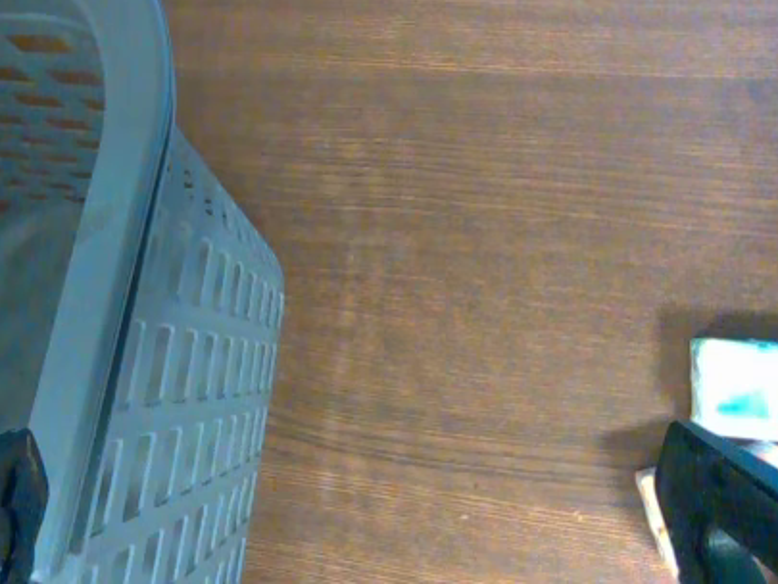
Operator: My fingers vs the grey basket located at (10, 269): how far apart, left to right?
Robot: Approximately 24.4 cm to the left.
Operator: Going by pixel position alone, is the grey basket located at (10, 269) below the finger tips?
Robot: No.
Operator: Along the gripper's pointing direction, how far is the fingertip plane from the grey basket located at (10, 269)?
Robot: It's 31.3 cm.
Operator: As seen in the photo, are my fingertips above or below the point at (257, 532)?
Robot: In the photo, the fingertips are above the point at (257, 532).
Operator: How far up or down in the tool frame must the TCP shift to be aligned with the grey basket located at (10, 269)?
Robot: The gripper should go 14.0 cm down.
